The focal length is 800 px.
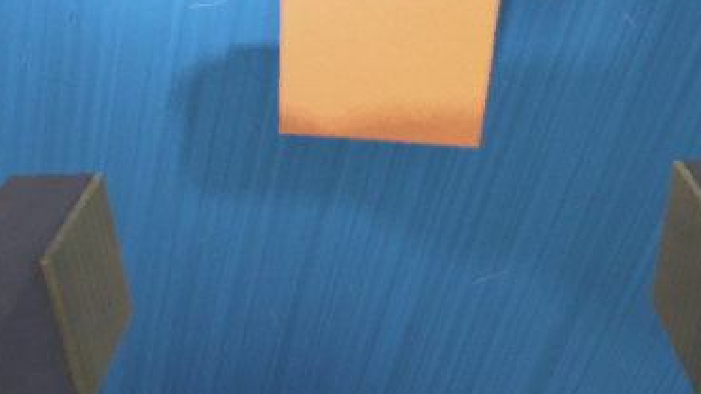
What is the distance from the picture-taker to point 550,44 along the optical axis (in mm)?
148

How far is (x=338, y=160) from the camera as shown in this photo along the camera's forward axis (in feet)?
0.527

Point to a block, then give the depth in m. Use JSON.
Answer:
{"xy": [387, 21], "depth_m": 0.115}

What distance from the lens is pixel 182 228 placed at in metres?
0.169

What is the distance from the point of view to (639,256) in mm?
169

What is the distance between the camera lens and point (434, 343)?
0.595 feet

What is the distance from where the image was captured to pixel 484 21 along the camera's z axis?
115mm

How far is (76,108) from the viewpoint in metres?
0.158

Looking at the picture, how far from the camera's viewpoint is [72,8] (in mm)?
148
